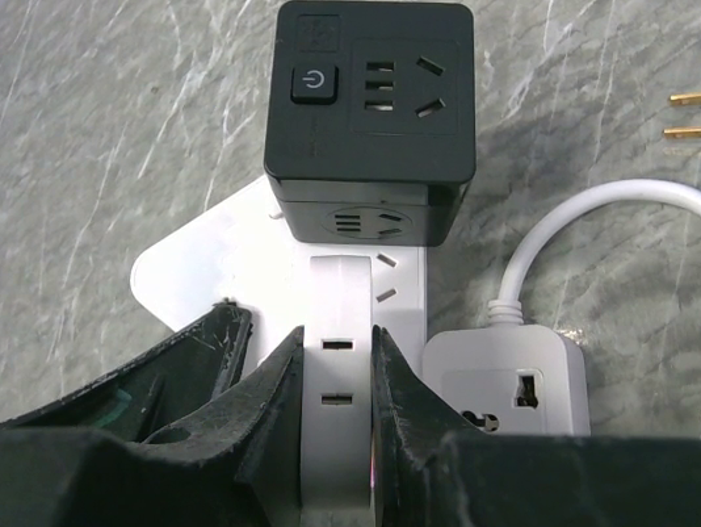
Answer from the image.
depth to point (68,351) - 36.0 centimetres.
more remote of point (424,304) and point (49,132) - Point (49,132).
closer to camera (point (202,204) vs point (284,154)) - Point (284,154).
distance camera to point (251,172) - 30.1 centimetres.
point (408,342) z distance from camera - 19.9 centimetres.
